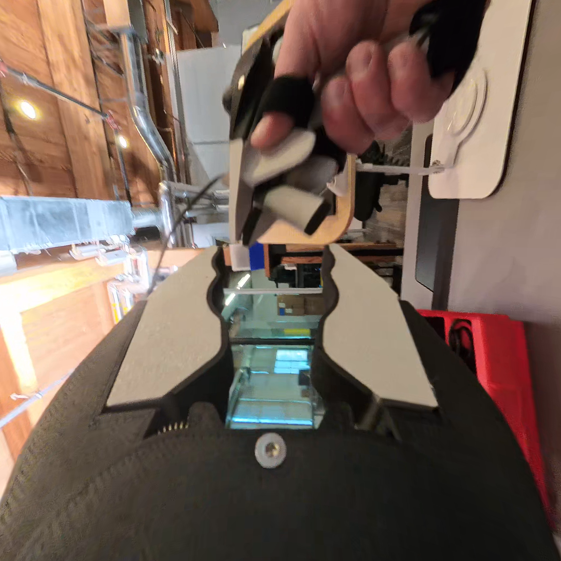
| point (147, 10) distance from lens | 331.3 cm |
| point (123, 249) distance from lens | 257.2 cm |
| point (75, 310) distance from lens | 284.3 cm |
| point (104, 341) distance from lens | 7.4 cm |
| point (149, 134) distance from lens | 297.4 cm |
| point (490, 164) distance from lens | 29.4 cm |
